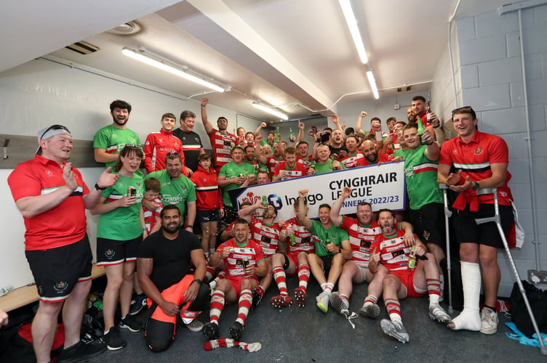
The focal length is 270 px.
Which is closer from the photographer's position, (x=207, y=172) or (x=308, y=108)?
(x=207, y=172)

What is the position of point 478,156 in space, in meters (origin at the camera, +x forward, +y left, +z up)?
(2.30, -1.74, 0.21)

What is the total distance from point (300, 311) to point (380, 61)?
4.02m

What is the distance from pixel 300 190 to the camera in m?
3.48

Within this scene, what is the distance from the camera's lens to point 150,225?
10.1 ft

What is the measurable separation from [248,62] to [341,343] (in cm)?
335

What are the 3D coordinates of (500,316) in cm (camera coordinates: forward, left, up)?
(232, -193, -116)

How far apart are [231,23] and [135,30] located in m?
1.12

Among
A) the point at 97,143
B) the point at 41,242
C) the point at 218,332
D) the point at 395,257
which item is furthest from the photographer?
the point at 97,143

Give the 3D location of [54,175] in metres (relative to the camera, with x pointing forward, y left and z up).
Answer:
(2.03, 1.63, 0.05)

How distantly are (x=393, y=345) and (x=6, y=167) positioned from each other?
4.14 m

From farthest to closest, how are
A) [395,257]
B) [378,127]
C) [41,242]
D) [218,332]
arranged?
[378,127] > [395,257] > [218,332] > [41,242]

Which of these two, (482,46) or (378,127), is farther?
(378,127)

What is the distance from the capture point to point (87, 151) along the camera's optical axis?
379cm

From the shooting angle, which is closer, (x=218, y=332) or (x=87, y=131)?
(x=218, y=332)

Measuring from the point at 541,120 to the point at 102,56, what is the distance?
500cm

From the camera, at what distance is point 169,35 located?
324cm

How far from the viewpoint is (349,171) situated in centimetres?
336

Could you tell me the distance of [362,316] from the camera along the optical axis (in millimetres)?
2480

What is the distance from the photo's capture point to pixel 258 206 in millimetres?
3395

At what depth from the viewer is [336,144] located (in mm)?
4688

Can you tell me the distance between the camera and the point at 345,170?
3363mm

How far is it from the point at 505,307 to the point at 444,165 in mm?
1347
